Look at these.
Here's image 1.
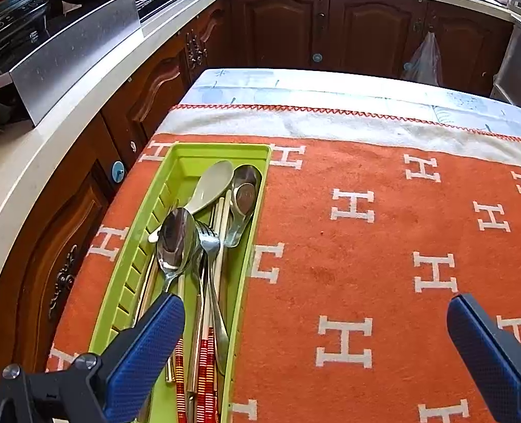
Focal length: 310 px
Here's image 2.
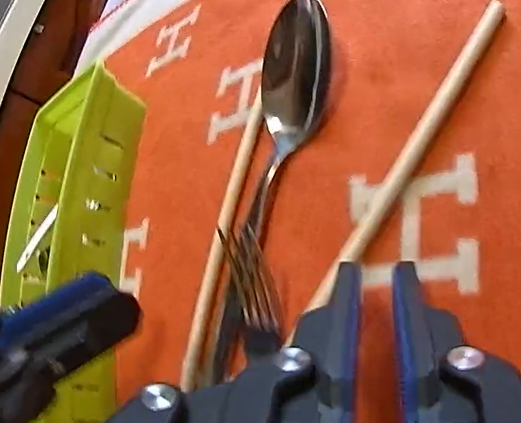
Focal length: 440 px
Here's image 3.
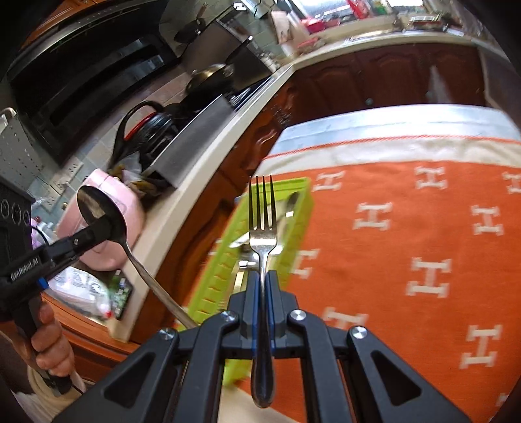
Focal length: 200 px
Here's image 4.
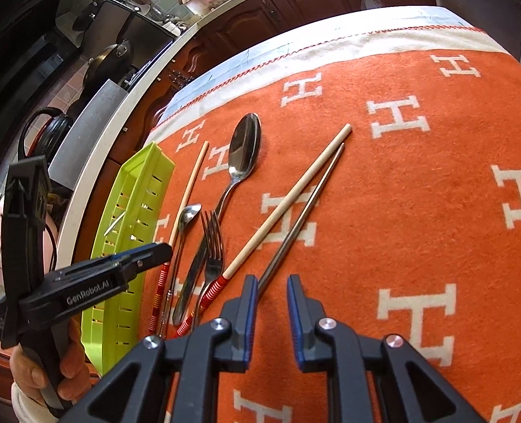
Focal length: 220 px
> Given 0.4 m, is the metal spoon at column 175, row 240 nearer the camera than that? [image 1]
Yes
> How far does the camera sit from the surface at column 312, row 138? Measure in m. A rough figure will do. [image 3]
0.43 m.
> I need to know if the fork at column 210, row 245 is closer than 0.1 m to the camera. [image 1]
No
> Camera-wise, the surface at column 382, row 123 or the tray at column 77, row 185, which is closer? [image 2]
That's the surface at column 382, row 123.
